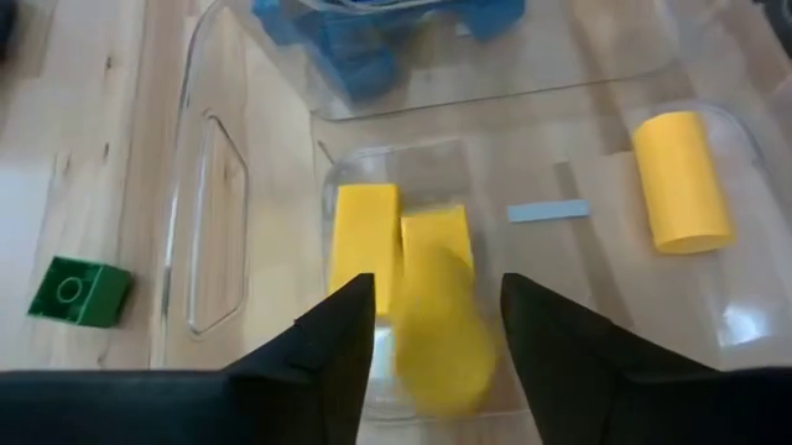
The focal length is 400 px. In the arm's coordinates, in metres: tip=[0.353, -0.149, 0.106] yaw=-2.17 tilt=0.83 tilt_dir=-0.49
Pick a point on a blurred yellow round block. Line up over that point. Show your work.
Blurred yellow round block: pixel (441, 334)
Where the gripper would land: (442, 340)
Offset right in the image ~ 0.000 m
Offset up in the image ~ 0.002 m
Image right, in the arm's axes = (cos(yaw), sin(yaw)) = (cos(-2.17), sin(-2.17)) = (-0.564, -0.826)
Image up, in the arm's axes = (-sin(yaw), cos(yaw)) = (0.826, -0.564)
Move = offset right * image right + offset up * image up = 0.000 * (-0.564, -0.826) + 0.002 * (0.826, -0.564) = (0.002, -0.001) m
New position = tip + move = (0.353, -0.149) + (0.002, -0.001) = (0.355, -0.150) m
Length of the move = sqrt(0.002**2 + (-0.001)**2) = 0.002 m
Lined up already (within 0.02 m)? 0.002 < 0.02, so yes
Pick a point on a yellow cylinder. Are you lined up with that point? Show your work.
Yellow cylinder: pixel (680, 179)
Where the gripper would land: (442, 340)
Offset right in the image ~ 0.113 m
Offset up in the image ~ 0.070 m
Image right, in the arm's axes = (cos(yaw), sin(yaw)) = (cos(-2.17), sin(-2.17)) = (-0.564, -0.826)
Image up, in the arm's axes = (-sin(yaw), cos(yaw)) = (0.826, -0.564)
Move = offset right * image right + offset up * image up = 0.113 * (-0.564, -0.826) + 0.070 * (0.826, -0.564) = (-0.006, -0.133) m
New position = tip + move = (0.353, -0.149) + (-0.006, -0.133) = (0.347, -0.282) m
Length of the move = sqrt((-0.006)**2 + (-0.133)**2) = 0.133 m
Lined up (within 0.02 m)? 0.133 >= 0.02, so no
